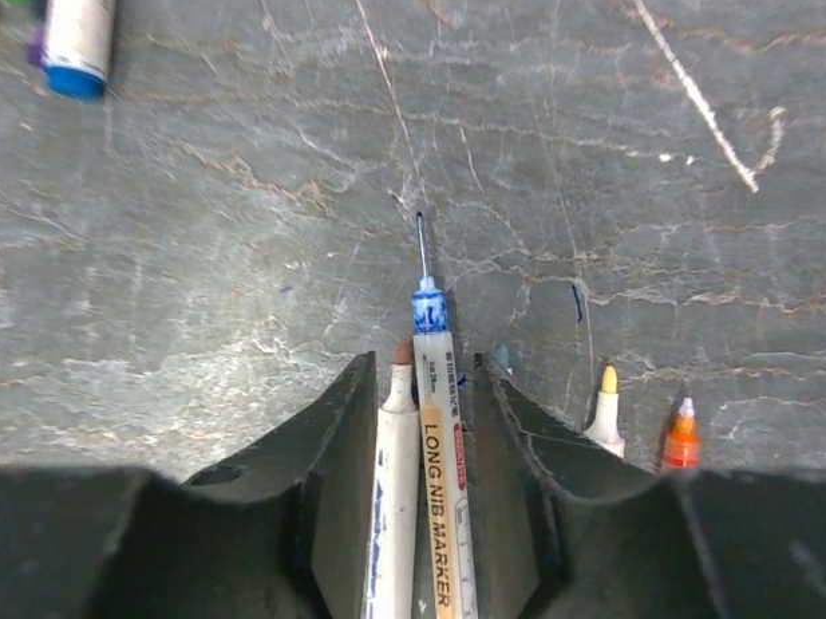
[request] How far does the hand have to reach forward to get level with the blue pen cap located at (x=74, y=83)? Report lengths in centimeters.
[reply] The blue pen cap located at (x=74, y=83) is 7.2 centimeters ahead.
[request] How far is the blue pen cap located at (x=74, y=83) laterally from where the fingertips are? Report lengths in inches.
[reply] Around 4.0 inches left.
